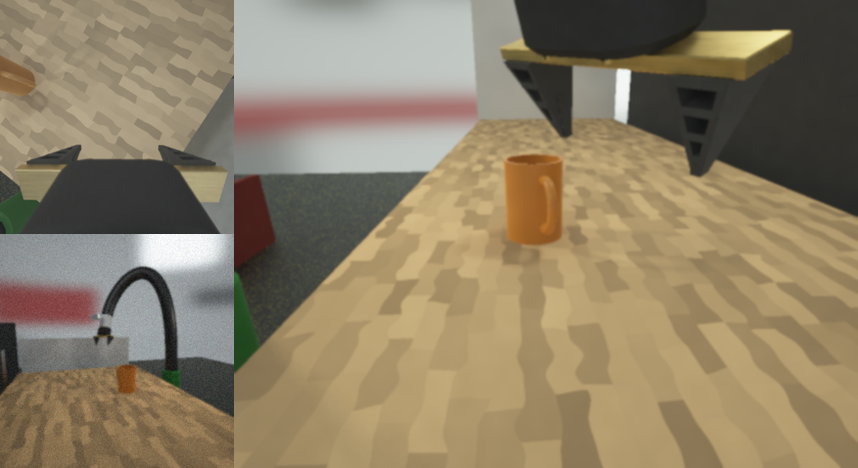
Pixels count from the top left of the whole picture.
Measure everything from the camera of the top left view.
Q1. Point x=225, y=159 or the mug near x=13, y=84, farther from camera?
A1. point x=225, y=159

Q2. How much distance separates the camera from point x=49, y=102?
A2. approx. 28.8 cm

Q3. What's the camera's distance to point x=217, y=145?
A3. approx. 37.6 cm

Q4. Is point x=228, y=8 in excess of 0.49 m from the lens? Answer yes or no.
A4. no

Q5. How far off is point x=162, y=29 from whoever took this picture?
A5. approx. 27.1 cm

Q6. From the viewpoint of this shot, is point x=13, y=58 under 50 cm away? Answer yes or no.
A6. yes

